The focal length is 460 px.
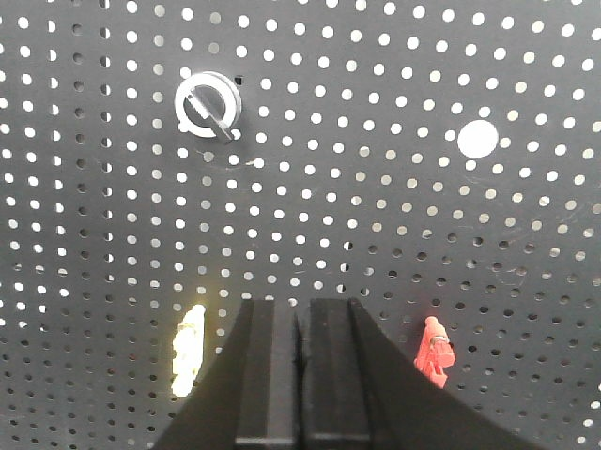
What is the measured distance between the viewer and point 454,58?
27.0 centimetres

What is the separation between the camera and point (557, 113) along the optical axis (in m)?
0.276

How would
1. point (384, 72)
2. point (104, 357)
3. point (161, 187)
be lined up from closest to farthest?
point (384, 72), point (161, 187), point (104, 357)

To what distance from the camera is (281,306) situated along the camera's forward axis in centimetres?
10.5

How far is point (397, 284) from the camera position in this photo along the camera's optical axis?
1.043 ft

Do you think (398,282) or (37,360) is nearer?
(398,282)

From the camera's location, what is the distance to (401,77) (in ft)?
0.905

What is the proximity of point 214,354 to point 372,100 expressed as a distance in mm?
210

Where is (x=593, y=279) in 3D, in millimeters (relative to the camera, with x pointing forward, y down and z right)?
(308, 46, 194)

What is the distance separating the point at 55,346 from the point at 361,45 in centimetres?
31.0

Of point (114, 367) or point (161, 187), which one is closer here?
point (161, 187)

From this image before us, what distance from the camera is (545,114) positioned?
27.7 centimetres

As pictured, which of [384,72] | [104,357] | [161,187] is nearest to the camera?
[384,72]

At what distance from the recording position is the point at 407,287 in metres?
0.318

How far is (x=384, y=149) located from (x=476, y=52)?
0.075 meters

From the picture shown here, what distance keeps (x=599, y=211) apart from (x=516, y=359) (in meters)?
0.118

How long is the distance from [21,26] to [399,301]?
297mm

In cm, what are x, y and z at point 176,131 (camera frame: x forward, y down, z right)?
(29.6, -5.0, -7.8)

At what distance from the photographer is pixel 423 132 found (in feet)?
0.934

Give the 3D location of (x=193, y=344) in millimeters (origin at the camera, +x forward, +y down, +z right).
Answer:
(323, 94, -73)

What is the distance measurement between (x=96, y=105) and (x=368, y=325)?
0.851 ft

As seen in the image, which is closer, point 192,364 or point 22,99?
point 22,99

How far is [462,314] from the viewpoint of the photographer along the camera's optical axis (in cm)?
32.2
